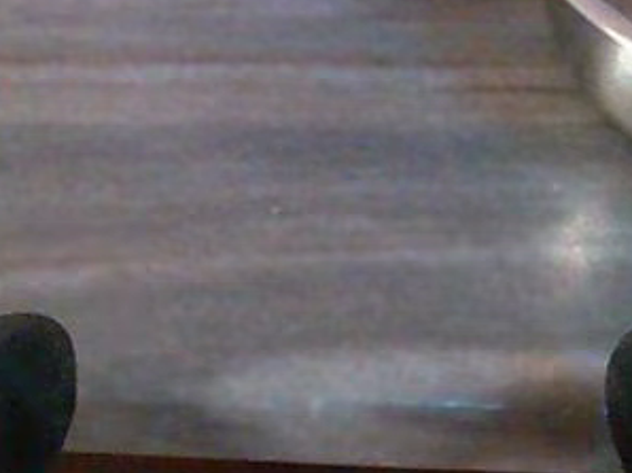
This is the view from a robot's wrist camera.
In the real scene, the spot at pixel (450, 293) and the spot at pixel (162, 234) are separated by 0.046 metres, point to point.
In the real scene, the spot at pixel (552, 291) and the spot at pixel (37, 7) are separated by 0.125 metres, point to point.
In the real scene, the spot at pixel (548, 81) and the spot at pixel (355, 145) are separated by 0.048 metres, point to point.
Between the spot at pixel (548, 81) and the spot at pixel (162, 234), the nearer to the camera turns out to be the spot at pixel (162, 234).
